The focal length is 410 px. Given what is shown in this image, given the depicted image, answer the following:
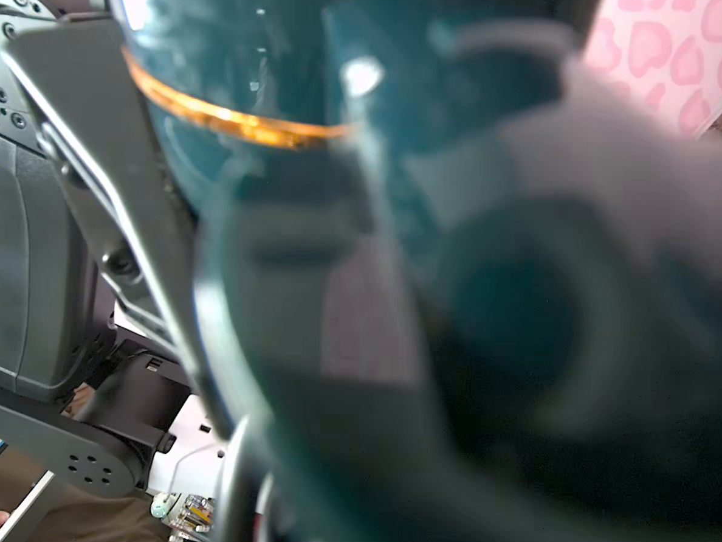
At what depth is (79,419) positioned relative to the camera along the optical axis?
30.0 centimetres

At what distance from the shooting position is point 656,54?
0.562 meters

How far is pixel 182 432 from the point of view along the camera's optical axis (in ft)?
1.072

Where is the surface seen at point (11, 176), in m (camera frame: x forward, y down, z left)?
(0.212, -0.043, 0.169)

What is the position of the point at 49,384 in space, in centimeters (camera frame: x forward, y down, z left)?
(29.3, 7.0, 20.6)

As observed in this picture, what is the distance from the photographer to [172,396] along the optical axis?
0.341m

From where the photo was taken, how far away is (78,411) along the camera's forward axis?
12.06 inches

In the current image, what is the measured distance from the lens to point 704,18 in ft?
1.799

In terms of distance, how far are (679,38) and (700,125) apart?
130 millimetres

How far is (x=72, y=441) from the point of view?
294 millimetres

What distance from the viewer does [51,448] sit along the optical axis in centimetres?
29.9

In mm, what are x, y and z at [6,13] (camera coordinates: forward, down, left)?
(165, -93, 135)

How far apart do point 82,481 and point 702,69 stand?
0.872m

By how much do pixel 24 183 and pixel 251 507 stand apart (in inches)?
8.95

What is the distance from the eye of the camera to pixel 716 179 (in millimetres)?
63
